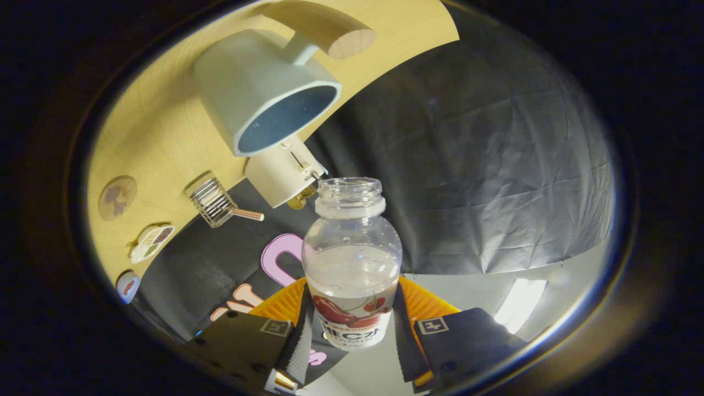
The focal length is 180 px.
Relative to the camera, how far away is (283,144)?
0.419m

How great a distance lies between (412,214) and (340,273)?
1112 millimetres

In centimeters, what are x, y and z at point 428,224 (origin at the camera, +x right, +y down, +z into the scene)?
(47.6, 15.0, 112.4)

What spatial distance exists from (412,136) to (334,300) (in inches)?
35.88

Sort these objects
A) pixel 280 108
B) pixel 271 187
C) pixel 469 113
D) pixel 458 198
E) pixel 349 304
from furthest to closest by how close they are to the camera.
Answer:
1. pixel 458 198
2. pixel 469 113
3. pixel 271 187
4. pixel 280 108
5. pixel 349 304

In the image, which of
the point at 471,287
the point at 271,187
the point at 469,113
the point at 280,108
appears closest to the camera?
the point at 280,108

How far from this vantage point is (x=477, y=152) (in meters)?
0.684

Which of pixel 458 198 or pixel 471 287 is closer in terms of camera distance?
pixel 458 198

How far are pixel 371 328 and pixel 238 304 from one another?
827mm

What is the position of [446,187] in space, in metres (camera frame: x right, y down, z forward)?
(0.493, -0.111, 0.899)

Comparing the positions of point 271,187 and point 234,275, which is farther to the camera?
point 234,275

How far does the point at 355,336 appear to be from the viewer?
100mm

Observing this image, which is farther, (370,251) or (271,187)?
(271,187)

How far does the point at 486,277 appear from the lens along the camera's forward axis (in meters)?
1.215

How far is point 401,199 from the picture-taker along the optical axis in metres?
1.113

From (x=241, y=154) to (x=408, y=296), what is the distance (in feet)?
0.484

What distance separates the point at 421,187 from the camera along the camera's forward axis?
99.0cm

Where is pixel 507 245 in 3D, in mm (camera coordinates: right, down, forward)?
(973, 296, 829)

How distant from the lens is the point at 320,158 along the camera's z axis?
123.4 cm

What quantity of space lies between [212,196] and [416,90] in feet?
2.927

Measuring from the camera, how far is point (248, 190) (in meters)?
0.798

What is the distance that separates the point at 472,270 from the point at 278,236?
1.415 meters

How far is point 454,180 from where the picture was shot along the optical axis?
2.789 feet
